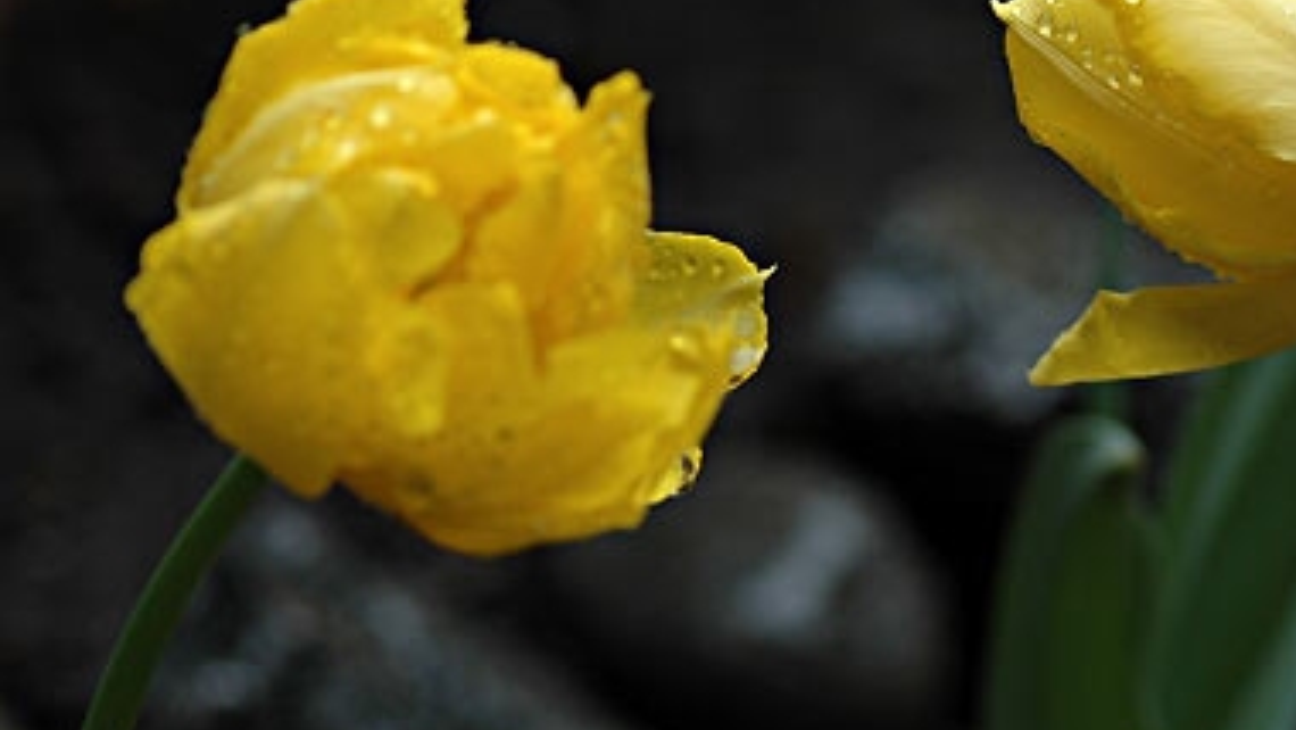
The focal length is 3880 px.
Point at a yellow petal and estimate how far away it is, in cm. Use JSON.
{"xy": [1280, 39], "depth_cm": 50.4}
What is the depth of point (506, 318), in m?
0.450
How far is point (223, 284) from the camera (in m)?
0.449
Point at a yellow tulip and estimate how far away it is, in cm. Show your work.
Location: (441, 278)
Endpoints: (216, 100), (694, 469)
Size in the image = sqrt((694 - 216)^2 + (469 - 100)^2) = 604 px
Real size: about 7.1 cm
Depth = focal length * real size / size in the image = 3880 * 7.1 / 604 = 45.6 cm
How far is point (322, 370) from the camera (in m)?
0.448
